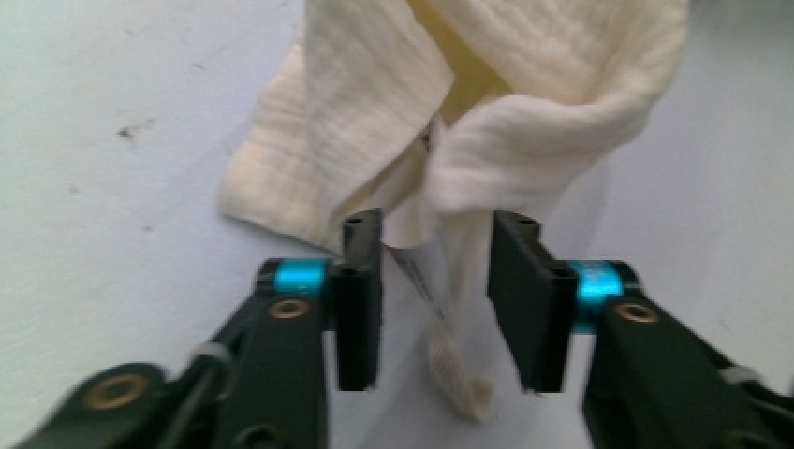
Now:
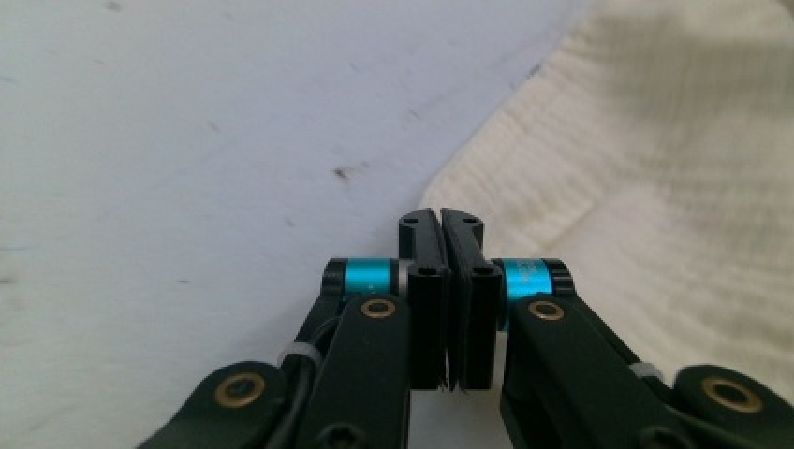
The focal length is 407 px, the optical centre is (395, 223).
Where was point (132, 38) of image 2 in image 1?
out of view
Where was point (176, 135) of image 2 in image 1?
out of view
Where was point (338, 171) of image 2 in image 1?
[122, 132]
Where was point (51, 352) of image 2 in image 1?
out of view
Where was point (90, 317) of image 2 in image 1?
out of view
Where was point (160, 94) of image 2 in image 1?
out of view
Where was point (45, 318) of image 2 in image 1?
out of view
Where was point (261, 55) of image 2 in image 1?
[16, 33]
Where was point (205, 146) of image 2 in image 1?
out of view
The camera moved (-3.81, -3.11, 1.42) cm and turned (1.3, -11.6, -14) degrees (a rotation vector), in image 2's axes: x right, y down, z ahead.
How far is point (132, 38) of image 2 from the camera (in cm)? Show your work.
In image 1: out of view, so can't triangulate
Depth ≈ 19.0 cm
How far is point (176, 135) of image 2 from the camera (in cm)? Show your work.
In image 1: out of view, so can't triangulate
Depth ≈ 16.2 cm
